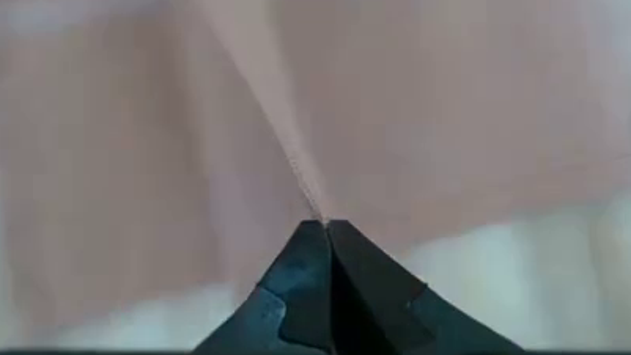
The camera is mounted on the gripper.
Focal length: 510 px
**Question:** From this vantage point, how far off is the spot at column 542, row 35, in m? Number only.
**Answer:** 0.287

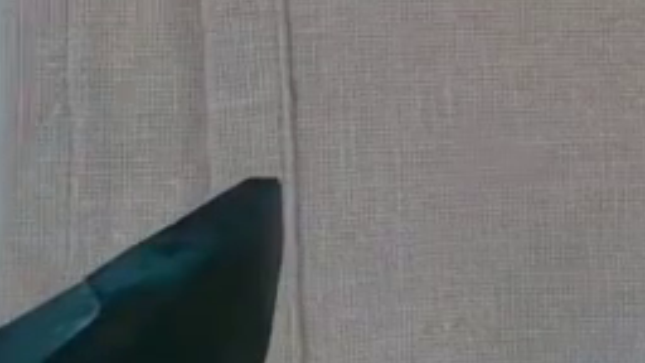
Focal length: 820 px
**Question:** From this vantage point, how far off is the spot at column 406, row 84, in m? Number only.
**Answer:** 0.155

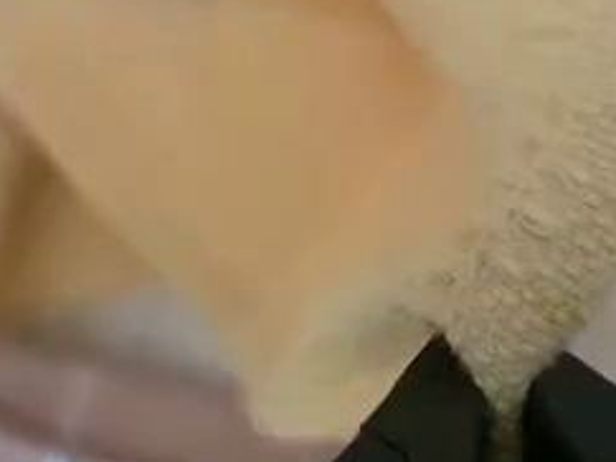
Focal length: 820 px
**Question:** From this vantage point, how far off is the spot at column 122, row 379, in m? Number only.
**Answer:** 0.317

